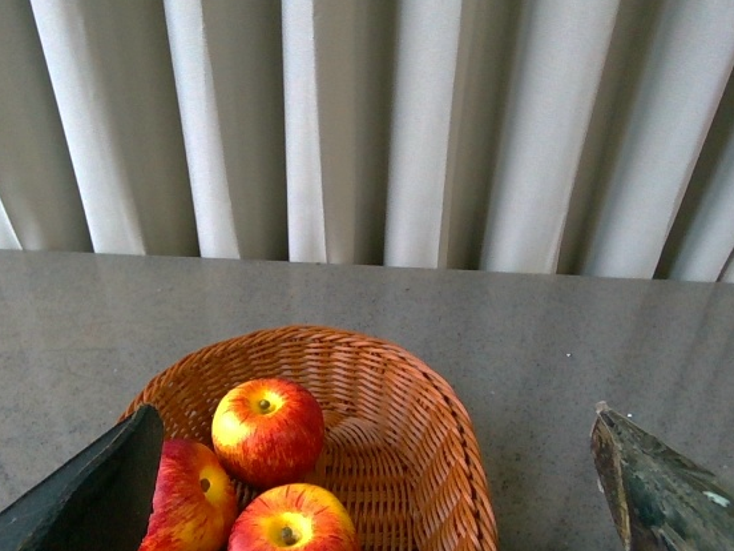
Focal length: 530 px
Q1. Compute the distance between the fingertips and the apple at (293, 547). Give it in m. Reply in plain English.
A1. From the fingertips, the distance to the apple at (293, 547) comes to 0.187 m.

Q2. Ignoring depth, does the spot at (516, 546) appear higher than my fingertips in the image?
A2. No.

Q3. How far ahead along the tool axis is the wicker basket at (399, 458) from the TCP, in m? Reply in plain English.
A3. The remaining forward travel before the fingers are even with the wicker basket at (399, 458) is 0.205 m.

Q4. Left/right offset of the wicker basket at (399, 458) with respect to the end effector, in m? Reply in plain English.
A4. The TCP must translate sideways to align with the wicker basket at (399, 458), by 0.047 m right.

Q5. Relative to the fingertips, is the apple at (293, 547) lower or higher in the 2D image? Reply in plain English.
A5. In the 2D image, the apple at (293, 547) appears lower than the fingertips.

